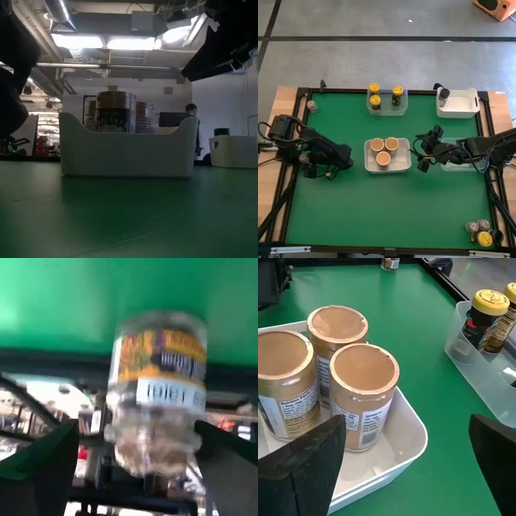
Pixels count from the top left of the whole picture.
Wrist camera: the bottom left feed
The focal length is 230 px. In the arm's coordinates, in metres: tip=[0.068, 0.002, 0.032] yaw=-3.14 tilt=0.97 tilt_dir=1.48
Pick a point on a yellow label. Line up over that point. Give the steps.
Yellow label: at (159, 387)
Spot straight below the gripper: (139, 348)
Gap right in the image ≈ 0.007 m
Gap up in the image ≈ 0.031 m (measured in the arm's xy plane; from this camera angle, the point appears below the landing spot)
Image right, in the arm's axes = (cos(yaw), sin(yaw)) = (cos(-3.14), sin(-3.14)) = (-1.000, -0.002)
Image up, in the arm's axes = (-sin(yaw), cos(yaw)) = (0.002, -1.000)
Move = gap right · image right + gap up · image up = 0.007 · (-1.000, -0.002) + 0.031 · (0.002, -1.000) = (-0.007, -0.031) m
New position = tip + move = (0.068, 0.002) + (-0.007, -0.031) = (0.061, -0.029) m
Distance to move = √((-0.007)² + (-0.031)²) = 0.032 m
Lined up already (within 0.02 m)? 0.032 ≥ 0.02, so no
